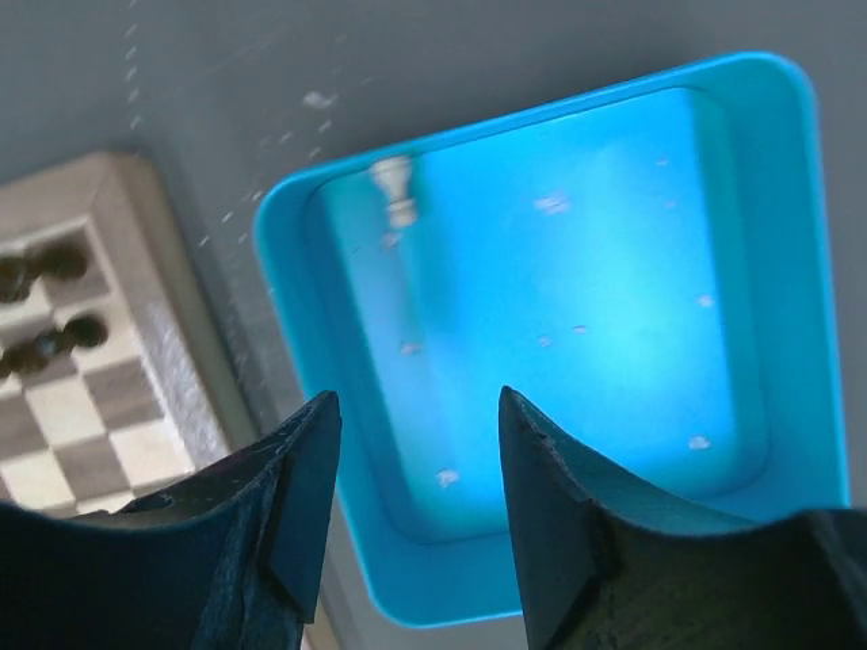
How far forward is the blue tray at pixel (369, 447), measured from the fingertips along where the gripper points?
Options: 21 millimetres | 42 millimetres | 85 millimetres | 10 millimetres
42 millimetres
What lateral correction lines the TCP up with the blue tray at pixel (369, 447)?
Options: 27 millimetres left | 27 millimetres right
27 millimetres left
